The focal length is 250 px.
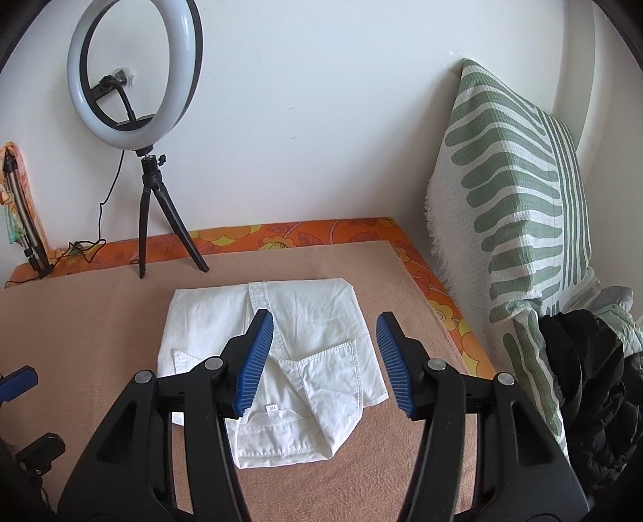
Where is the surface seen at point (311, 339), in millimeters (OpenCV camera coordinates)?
(-12, 96, 267)

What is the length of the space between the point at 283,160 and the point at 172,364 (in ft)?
1.26

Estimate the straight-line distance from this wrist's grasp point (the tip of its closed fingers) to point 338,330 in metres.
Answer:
0.16

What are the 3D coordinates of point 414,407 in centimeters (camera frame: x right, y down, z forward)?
(2.9, 4.8, 6.3)

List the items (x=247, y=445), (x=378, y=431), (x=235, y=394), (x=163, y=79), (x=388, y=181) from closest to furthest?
(x=235, y=394) < (x=247, y=445) < (x=378, y=431) < (x=163, y=79) < (x=388, y=181)

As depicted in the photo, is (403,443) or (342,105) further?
(342,105)

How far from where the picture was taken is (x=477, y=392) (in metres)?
0.06

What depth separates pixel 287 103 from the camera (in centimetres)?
36.9

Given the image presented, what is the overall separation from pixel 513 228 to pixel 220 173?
0.52 m

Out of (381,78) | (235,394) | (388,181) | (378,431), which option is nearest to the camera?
(235,394)

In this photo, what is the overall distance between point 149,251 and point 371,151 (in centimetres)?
48.5

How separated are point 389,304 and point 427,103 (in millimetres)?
419

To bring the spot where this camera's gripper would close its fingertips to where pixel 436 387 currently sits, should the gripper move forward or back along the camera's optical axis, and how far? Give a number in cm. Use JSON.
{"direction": "back", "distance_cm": 6.4}

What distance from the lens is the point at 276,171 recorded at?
44.6cm

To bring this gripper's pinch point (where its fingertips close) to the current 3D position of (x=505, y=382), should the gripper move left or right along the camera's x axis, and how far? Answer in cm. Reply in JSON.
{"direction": "right", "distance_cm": 6.3}

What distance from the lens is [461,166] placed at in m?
0.39

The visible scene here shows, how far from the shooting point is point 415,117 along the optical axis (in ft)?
1.43

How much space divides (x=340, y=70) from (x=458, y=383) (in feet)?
1.53

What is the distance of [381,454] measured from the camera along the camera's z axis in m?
0.21

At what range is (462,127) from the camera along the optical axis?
360 mm

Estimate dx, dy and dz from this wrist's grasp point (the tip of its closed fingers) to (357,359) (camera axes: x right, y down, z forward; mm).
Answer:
(38, 78, 121)

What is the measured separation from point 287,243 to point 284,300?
16.7 centimetres

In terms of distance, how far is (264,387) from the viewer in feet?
0.74

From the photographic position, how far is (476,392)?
62 millimetres

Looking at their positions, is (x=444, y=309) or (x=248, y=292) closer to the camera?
(x=248, y=292)

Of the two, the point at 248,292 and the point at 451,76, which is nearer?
the point at 248,292

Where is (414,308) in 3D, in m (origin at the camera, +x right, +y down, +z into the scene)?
(0.146, 0.085, 0.366)
